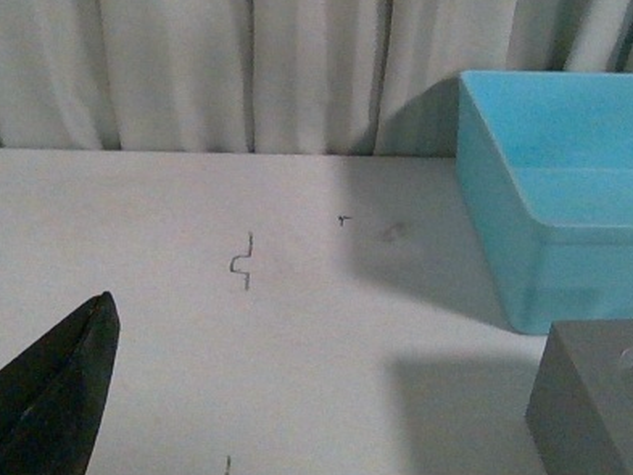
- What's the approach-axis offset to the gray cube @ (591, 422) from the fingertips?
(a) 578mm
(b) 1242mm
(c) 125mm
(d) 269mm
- c
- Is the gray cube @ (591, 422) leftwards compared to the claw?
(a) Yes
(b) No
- b
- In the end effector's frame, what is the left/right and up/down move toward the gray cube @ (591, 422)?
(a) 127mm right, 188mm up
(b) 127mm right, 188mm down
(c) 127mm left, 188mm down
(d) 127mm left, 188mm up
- b
